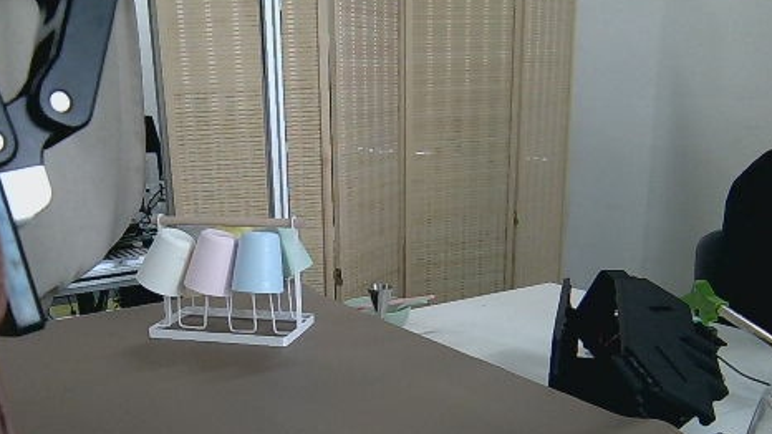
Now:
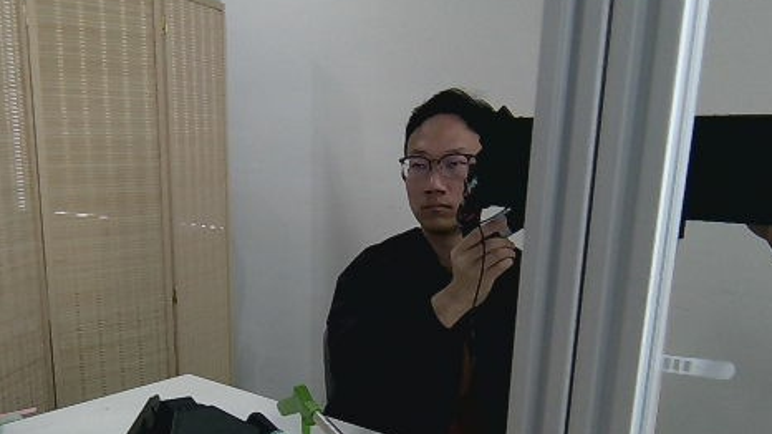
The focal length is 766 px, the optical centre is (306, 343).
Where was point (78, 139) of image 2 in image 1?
[441, 64]
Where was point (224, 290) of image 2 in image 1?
[559, 215]
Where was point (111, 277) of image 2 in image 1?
[460, 197]
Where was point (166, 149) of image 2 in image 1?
[518, 71]
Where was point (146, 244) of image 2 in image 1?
[493, 165]
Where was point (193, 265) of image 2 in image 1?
[533, 188]
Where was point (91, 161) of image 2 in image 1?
[451, 84]
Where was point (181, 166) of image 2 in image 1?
[530, 88]
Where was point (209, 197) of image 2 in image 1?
[553, 120]
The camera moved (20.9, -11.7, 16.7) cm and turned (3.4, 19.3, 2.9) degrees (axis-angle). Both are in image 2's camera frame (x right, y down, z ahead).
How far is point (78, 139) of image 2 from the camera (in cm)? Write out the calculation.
In image 1: (441, 64)
Lens distortion: small
With the camera's turn undone = (441, 64) rotated by (-3.4, -19.3, -2.9) degrees = (167, 115)
Parallax in x = 167 - 78 = 89 px
Pixels from centre = 167 - 306 = -139 px
Depth = (focal length * move right - pixels from centre * move ahead) / parallax = (766 * 20.9 - (-139) * 16.7) / 89 = (16009.4 - (-2321.3)) / 89 = 18330.7 / 89 = 206.0 cm
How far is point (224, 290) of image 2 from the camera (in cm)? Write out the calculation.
In image 1: (559, 215)
Lens distortion: small
With the camera's turn undone = (559, 215) rotated by (-3.4, -19.3, -2.9) degrees = (286, 261)
Parallax in x = 286 - 224 = 62 px
Pixels from centre = 286 - 306 = -20 px
Depth = (focal length * move right - pixels from centre * move ahead) / parallax = (766 * 20.9 - (-20) * 16.7) / 62 = (16009.4 - (-334)) / 62 = 16343.4 / 62 = 263.6 cm
